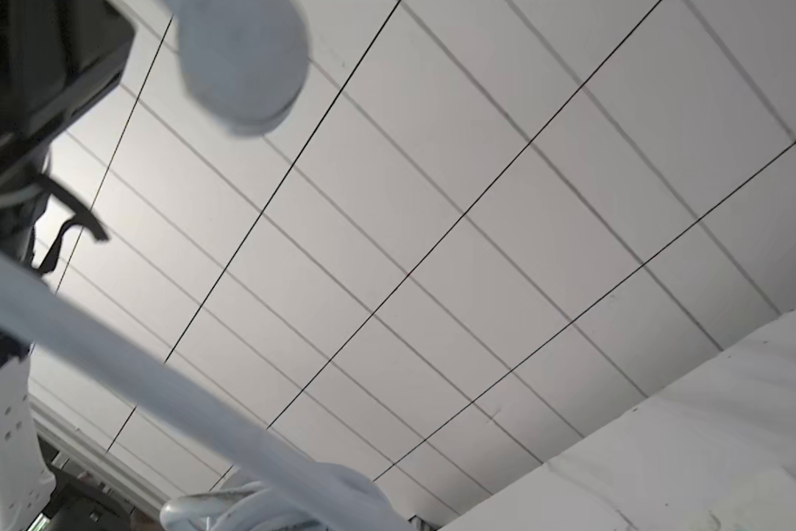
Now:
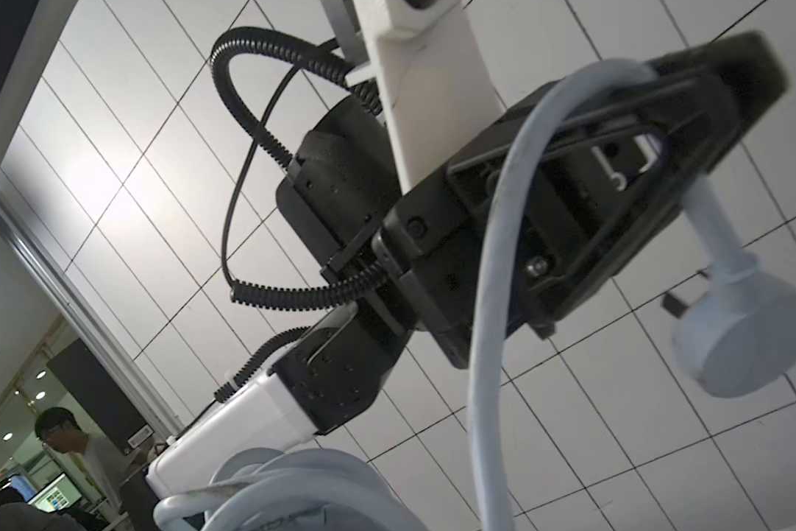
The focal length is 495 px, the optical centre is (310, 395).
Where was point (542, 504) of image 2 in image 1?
[438, 427]
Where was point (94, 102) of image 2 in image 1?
out of view
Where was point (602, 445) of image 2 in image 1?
[476, 357]
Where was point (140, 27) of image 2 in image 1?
out of view
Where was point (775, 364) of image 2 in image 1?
moved
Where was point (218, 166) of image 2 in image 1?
hidden
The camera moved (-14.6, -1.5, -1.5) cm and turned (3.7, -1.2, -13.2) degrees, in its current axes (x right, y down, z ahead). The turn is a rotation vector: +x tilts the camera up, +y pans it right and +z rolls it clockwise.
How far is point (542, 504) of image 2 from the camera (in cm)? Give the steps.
Match in image 1: (438, 427)
Lens distortion: small
With the camera's turn undone = (438, 427) rotated by (-3.7, 1.2, 13.2) degrees = (436, 489)
Disparity in x = 436 − 542 = -106 px
Pixels from centre = 436 − 310 = 126 px
Depth = (focal length × move right − pixels from centre × move ahead) / disparity = (495 × (-14.6) − 126 × (-1.5)) / (-106) = (-7227 − (-189)) / (-106) = -7038 / (-106) = 66.4 cm
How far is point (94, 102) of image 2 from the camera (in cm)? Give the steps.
Match in image 1: out of view, so can't triangulate
Depth by eye ≈ 65.0 cm
